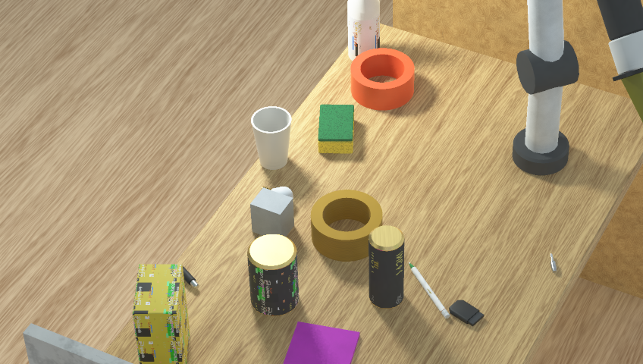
Operator: Is the plug at 465,312 less than 1.7 meters out from the lens? Yes or no?
Robot: no
Operator: What's the as-the-crow-flies distance from the plug at 465,312 to the cup at 272,136? Give it in meters.
Robot: 0.45 meters
Operator: What's the depth of the cup at 272,136 in this frame? Give it in meters.
Robot: 2.86 meters
